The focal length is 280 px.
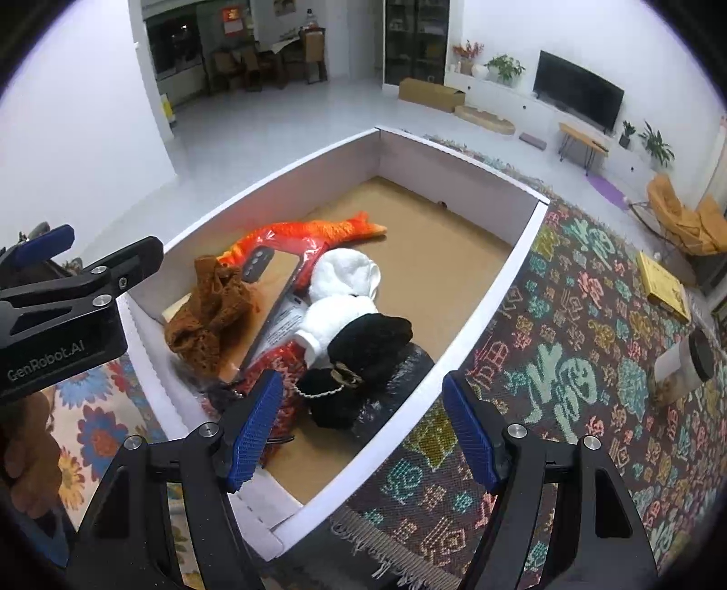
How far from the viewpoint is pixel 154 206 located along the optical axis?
134.5 centimetres

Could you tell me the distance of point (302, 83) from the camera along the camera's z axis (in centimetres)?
292.3

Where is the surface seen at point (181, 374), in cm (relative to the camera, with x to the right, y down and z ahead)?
(-19.6, 8.0, 25.5)

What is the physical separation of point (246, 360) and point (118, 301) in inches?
6.88

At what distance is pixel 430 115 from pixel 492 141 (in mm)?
646

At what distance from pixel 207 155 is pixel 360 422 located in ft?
7.333

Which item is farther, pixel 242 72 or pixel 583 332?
pixel 242 72

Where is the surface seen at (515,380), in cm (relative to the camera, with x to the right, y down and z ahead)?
(17.3, 8.8, 26.8)

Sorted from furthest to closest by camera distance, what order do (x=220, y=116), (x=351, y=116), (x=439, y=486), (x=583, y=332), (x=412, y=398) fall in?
(x=220, y=116)
(x=351, y=116)
(x=583, y=332)
(x=439, y=486)
(x=412, y=398)

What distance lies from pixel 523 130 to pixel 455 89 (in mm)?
739

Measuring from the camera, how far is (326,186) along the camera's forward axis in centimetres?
43.8

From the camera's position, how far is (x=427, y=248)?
1.251ft

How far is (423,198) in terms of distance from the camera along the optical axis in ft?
1.475

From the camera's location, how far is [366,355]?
0.225 meters

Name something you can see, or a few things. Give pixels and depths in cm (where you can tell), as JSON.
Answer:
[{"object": "box", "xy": [495, 268]}, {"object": "black plush", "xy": [368, 340], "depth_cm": 23.0}]

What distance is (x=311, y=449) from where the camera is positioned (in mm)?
245

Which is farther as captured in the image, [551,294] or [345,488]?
[551,294]

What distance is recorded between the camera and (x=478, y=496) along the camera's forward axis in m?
0.202
